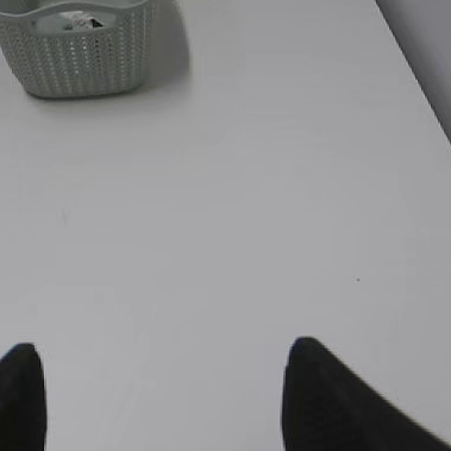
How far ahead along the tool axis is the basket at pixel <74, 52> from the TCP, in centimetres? 42.4 cm.
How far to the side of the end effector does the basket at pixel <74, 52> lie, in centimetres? Left 7.0 cm.
